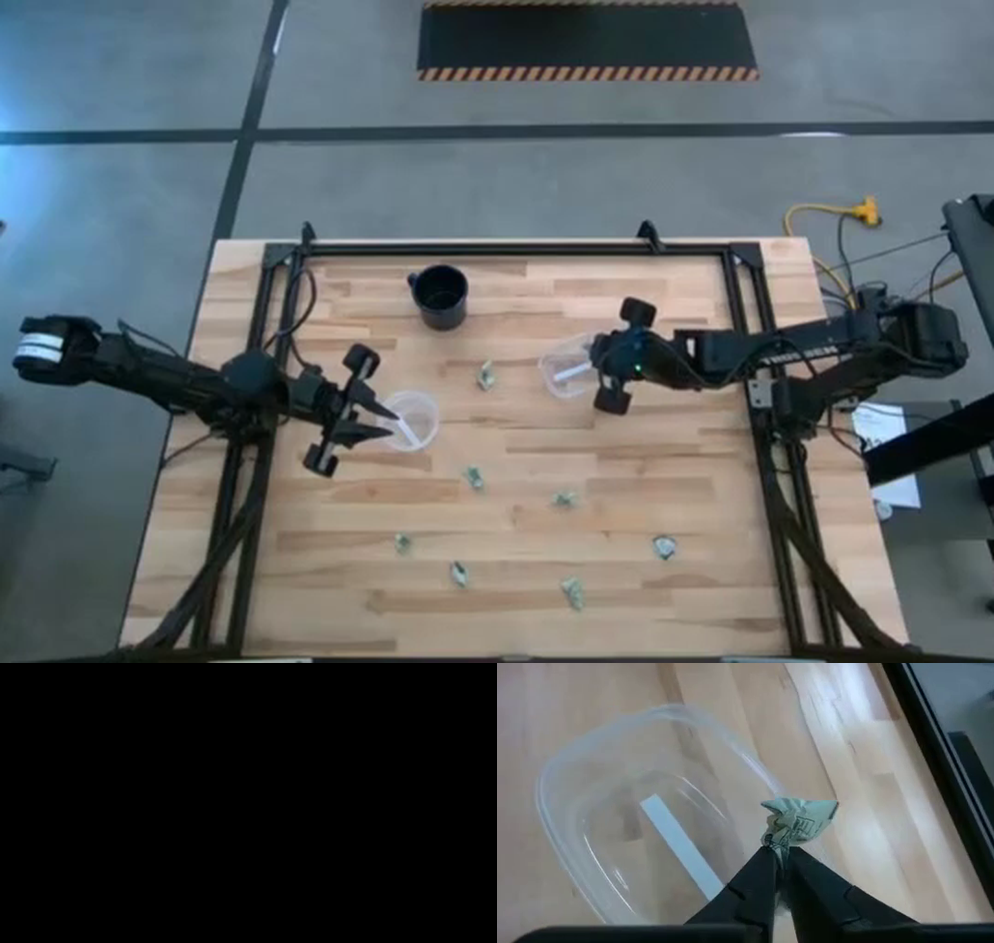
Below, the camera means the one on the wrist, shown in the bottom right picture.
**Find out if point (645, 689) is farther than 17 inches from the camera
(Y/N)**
N.

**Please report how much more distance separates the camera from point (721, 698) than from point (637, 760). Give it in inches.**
1.6 inches.

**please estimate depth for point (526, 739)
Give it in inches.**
6.7 inches.

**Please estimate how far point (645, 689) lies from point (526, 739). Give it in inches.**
3.0 inches.

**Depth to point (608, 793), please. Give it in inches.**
6.9 inches.

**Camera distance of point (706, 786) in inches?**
7.9 inches.

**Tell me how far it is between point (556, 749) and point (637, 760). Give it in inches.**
1.6 inches.

